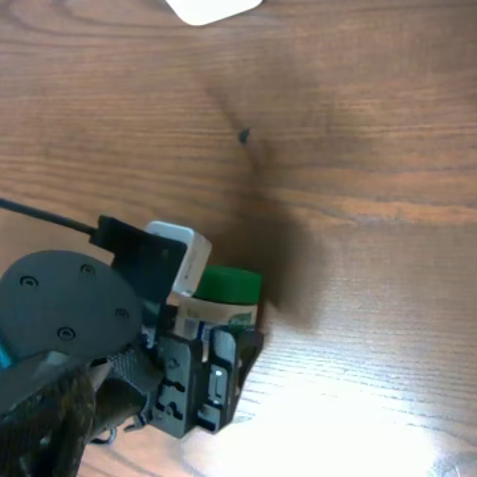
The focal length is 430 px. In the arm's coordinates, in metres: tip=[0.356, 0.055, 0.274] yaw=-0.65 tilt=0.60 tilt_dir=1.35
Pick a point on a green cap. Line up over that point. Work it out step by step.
Green cap: at (231, 285)
Spot straight below the gripper: (395, 312)
Offset right in the picture ~ -0.126 m
Offset up in the picture ~ 0.022 m
Picture right, in the arm's axes = (cos(yaw), sin(yaw)) = (cos(-0.65), sin(-0.65)) = (0.796, -0.605)
Picture up, in the arm's axes = (-sin(yaw), cos(yaw)) = (0.605, 0.796)
Move = offset right * picture right + offset up * picture up = -0.126 * (0.796, -0.605) + 0.022 * (0.605, 0.796) = (-0.087, 0.094) m
Target = tip + move = (0.356, 0.055) + (-0.087, 0.094) = (0.269, 0.149) m
Length of the move = sqrt((-0.087)**2 + 0.094**2) = 0.128 m
Lined up already (within 0.02 m)? 0.128 >= 0.02, so no
